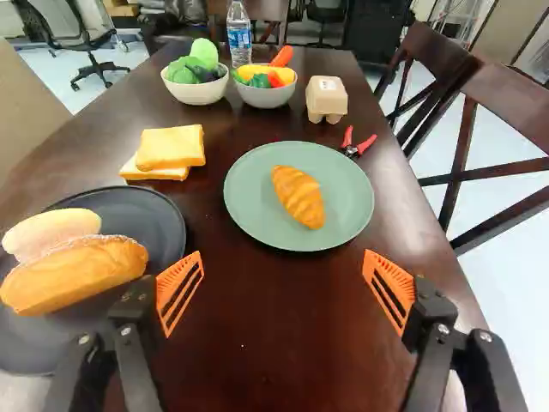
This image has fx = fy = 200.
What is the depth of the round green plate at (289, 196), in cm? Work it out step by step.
True size: about 25.5 cm
Edge pixels: (224, 196), (373, 196)
Size in the image = 373 - 224 = 149 px
Distance from the camera = focal length * true size / size in the image = 200 * 25.5 / 149 = 34.2 cm
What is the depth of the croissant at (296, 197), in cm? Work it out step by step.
True size: about 6.5 cm
Edge pixels: (286, 208), (315, 179)
Size in the image = sqrt((315 - 286)^2 + (208 - 179)^2) = 41 px
Distance from the camera = focal length * true size / size in the image = 200 * 6.5 / 41 = 31.7 cm
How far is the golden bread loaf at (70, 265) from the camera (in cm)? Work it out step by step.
True size: about 6.4 cm
Edge pixels: (62, 244), (83, 299)
Size in the image = sqrt((83 - 62)^2 + (299 - 244)^2) = 59 px
Distance from the camera = focal length * true size / size in the image = 200 * 6.4 / 59 = 21.7 cm
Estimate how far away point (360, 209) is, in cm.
34.1
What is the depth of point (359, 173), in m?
0.388
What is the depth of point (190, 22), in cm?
218.6
